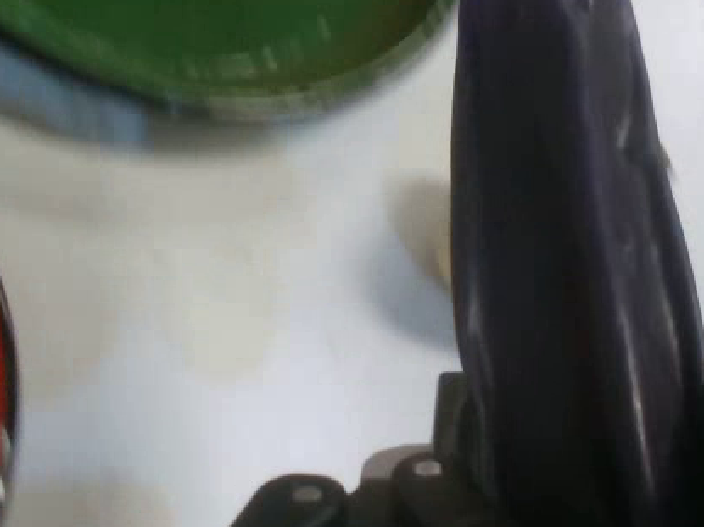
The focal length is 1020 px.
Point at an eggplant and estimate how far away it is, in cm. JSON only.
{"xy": [577, 312], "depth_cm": 15.7}
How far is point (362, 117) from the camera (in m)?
0.392
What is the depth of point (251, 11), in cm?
38.3
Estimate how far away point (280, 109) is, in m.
0.345
